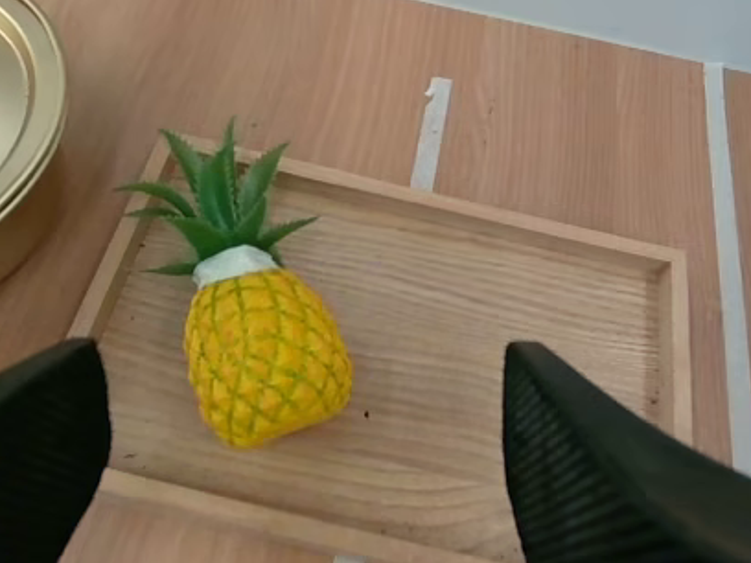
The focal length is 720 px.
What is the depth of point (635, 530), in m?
0.067
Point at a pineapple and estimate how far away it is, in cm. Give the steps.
Pixel: (264, 348)
Edge pixels: (203, 158), (295, 430)
Span in pixels = sqrt((295 - 203)^2 + (430 - 158)^2) = 287 px
Actual span: about 11.0 cm
Depth = focal length * actual span / span in pixels = 720 * 11.0 / 287 = 27.6 cm
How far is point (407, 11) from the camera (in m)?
0.439
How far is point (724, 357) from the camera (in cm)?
34.0
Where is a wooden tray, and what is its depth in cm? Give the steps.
Pixel: (431, 282)
Edge pixels: (342, 552), (425, 194)
Span in pixels = sqrt((425 - 342)^2 + (552 - 194)^2) = 367 px
Actual span: about 15.8 cm
Depth = focal length * actual span / span in pixels = 720 * 15.8 / 367 = 31.0 cm
